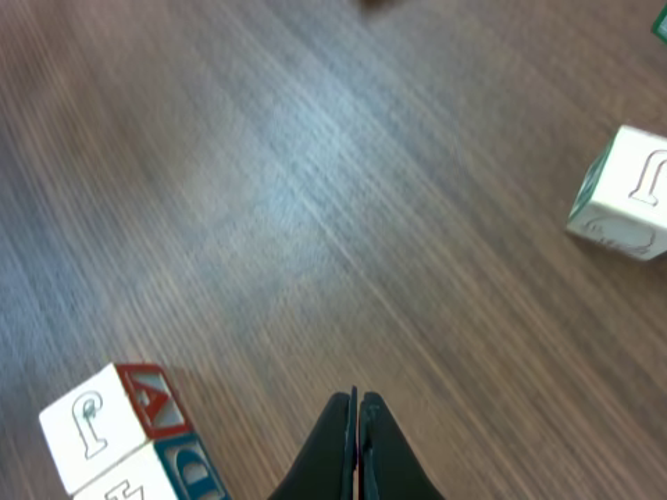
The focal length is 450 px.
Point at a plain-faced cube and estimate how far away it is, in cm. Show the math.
Location: (121, 410)
Opposite edges: (87, 379), (127, 454)
Apparent span = √((127 - 87)² + (454 - 379)²) = 85 px
Physical span ≈ 2.8 cm
Depth = focal length × physical span / apparent span = 450 × 2.8 / 85 = 14.8 cm
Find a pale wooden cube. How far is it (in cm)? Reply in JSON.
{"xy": [168, 472], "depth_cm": 13.8}
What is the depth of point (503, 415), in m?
0.154
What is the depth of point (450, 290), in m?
0.168
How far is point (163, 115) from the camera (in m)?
0.210
